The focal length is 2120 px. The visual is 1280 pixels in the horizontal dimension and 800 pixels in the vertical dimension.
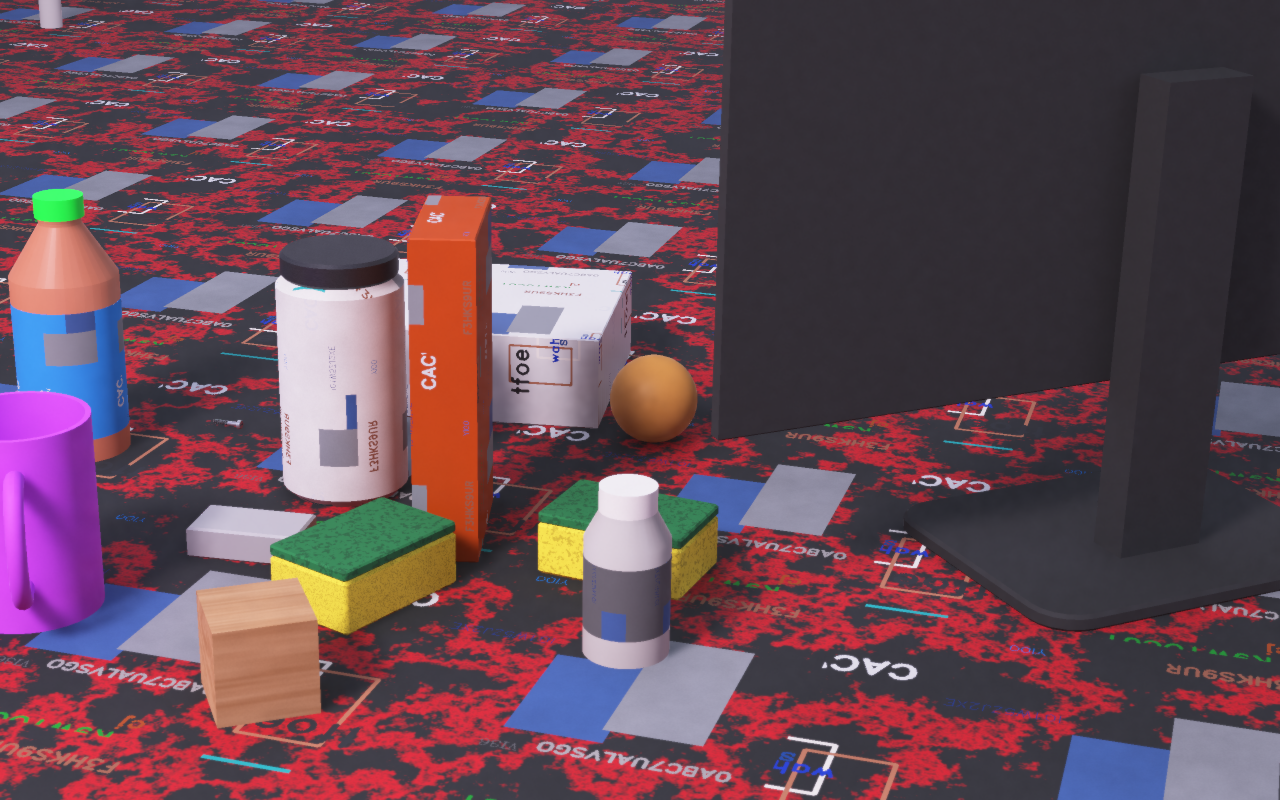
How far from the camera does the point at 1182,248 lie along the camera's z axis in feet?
3.727

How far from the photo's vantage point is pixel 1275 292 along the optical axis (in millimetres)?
1211

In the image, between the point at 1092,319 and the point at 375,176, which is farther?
the point at 375,176

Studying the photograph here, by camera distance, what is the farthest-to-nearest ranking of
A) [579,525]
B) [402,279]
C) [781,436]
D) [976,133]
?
[781,436]
[402,279]
[579,525]
[976,133]

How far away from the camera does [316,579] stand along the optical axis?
3.618ft

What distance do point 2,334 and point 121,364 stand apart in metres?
0.272

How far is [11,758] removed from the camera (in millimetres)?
978

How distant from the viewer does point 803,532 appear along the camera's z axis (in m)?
1.241

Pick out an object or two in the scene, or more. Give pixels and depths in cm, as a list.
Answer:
- box (452,365): 115.2 cm
- mug (47,513): 108.2 cm

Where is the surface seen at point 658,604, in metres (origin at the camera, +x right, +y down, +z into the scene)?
(0.009, 0.103, 1.068)

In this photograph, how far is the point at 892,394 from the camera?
3.668ft

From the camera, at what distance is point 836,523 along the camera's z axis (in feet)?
4.114

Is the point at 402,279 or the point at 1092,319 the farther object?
the point at 402,279

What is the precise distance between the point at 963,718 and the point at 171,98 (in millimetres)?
1545

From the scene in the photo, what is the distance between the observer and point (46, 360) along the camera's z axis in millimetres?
1295

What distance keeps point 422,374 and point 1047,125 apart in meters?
0.359

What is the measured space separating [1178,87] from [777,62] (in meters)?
0.226

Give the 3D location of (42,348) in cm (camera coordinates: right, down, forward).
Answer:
(-36.5, -3.1, 129.3)
